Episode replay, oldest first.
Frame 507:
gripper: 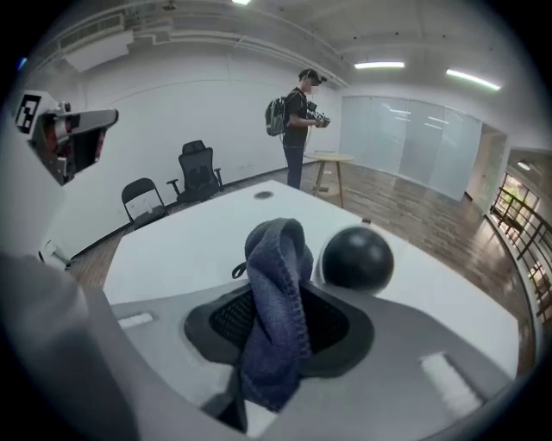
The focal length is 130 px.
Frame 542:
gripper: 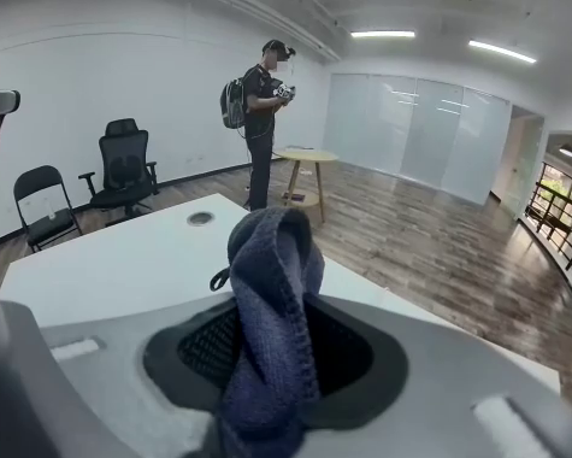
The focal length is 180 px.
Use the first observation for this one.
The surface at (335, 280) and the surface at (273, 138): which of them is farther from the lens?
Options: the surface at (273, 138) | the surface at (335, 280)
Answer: the surface at (273, 138)
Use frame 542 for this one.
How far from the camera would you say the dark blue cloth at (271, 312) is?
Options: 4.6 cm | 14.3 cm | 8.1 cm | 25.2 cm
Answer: 8.1 cm
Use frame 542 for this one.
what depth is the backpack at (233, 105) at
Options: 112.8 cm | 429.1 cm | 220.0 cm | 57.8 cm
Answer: 112.8 cm
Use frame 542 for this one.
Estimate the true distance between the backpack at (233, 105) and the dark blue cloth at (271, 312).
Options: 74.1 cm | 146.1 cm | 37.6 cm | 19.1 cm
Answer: 146.1 cm
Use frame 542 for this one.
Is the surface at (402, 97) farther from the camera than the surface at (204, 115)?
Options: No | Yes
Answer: Yes
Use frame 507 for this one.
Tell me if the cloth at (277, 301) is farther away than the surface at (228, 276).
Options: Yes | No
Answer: No
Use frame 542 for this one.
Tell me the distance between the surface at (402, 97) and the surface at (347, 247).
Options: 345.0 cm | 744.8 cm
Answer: 345.0 cm
